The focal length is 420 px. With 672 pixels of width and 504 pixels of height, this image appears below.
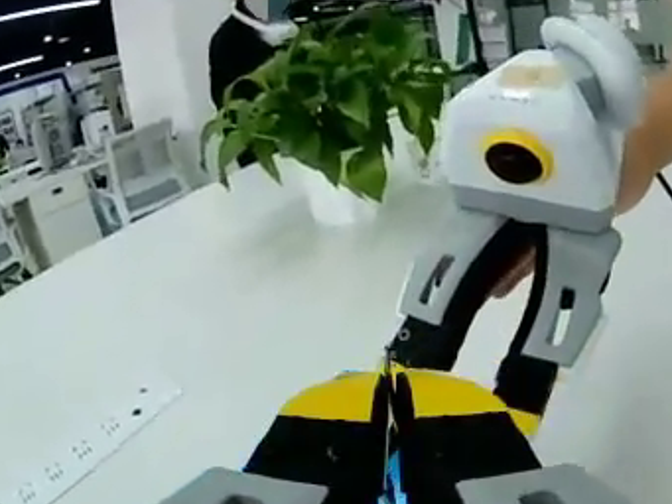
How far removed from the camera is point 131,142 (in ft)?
7.51

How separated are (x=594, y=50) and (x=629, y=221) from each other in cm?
47.1

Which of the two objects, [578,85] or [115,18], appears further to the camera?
[115,18]

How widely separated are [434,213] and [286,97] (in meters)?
0.29

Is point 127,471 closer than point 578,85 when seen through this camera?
No

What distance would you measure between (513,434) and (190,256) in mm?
678

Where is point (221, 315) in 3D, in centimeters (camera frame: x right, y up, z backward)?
(-14.3, -8.2, -50.5)

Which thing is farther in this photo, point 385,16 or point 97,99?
point 97,99

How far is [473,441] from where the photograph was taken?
73 millimetres

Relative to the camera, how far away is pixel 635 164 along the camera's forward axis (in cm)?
17.5

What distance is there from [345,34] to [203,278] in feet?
1.40

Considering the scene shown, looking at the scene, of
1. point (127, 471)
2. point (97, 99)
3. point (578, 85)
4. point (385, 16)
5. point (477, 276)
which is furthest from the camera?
point (97, 99)

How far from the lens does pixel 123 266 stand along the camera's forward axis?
2.314ft

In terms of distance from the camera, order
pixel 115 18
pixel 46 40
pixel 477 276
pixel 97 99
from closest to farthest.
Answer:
1. pixel 477 276
2. pixel 115 18
3. pixel 46 40
4. pixel 97 99

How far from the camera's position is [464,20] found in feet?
4.99

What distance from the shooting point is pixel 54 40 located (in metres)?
4.07

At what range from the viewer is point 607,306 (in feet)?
1.14

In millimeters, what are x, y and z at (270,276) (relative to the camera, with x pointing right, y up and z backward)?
(-90, -35, -574)

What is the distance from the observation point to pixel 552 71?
12.7cm

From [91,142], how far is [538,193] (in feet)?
11.63

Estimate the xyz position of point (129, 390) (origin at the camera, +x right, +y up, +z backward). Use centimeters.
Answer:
(-22.3, -15.5, -39.2)

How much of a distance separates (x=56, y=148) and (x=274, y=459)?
340.9 cm

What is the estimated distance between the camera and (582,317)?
0.14 meters
